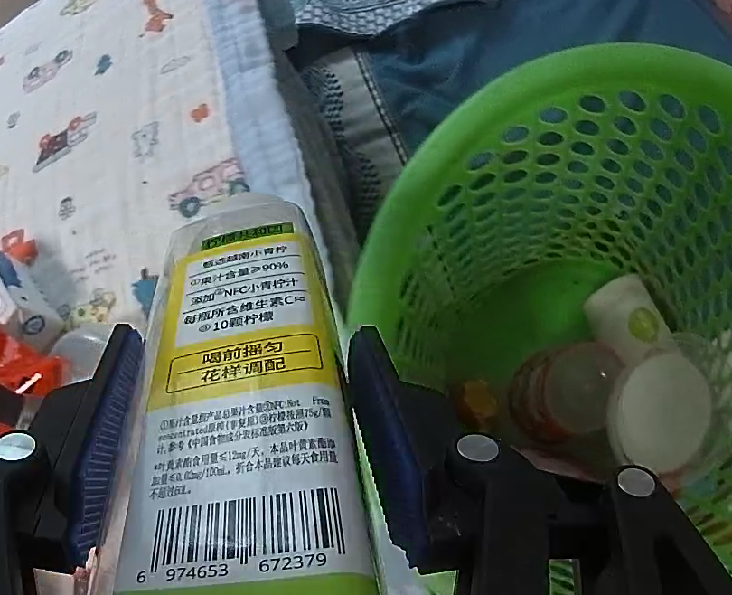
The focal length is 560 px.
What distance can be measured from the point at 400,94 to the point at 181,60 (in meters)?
0.348

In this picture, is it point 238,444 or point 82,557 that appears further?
point 238,444

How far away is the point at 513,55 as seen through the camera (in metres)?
0.596

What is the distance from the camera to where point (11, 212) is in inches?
12.97

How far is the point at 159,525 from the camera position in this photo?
77mm

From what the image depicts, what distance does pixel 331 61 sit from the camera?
2.165 ft

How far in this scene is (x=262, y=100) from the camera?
297 millimetres

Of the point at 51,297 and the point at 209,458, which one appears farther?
the point at 51,297

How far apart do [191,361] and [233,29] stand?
0.940 feet

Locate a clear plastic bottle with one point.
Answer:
[248,428]

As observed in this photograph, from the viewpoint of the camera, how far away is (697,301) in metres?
0.358

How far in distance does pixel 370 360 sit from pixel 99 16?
1.342 feet

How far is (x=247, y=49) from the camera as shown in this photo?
0.313m

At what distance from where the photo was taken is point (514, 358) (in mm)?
443

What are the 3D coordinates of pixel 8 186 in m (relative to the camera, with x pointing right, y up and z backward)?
(-0.258, 0.074, -0.339)

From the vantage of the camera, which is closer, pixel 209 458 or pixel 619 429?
pixel 209 458

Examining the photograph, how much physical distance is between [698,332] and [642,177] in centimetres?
13.7

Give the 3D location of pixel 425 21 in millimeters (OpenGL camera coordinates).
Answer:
(87, 339, -639)
